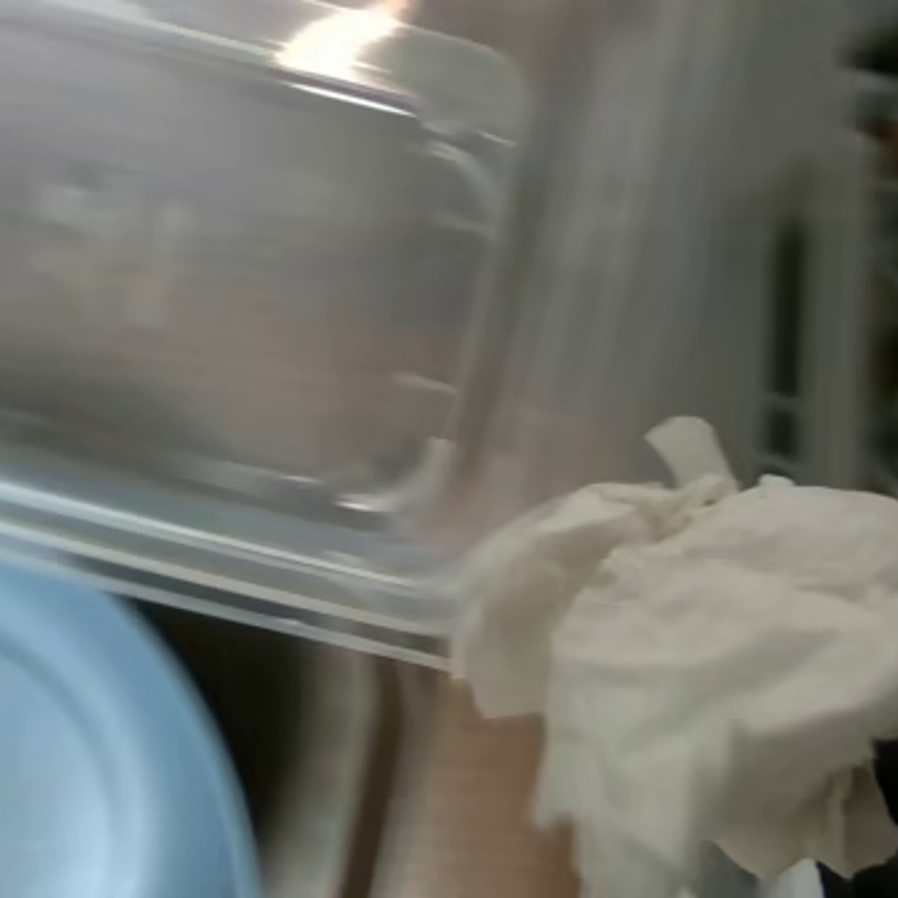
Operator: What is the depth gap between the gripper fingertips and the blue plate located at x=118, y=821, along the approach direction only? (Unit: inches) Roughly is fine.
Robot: 3 inches
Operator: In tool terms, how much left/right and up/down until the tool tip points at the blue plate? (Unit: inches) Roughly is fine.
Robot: left by 3 inches, down by 4 inches
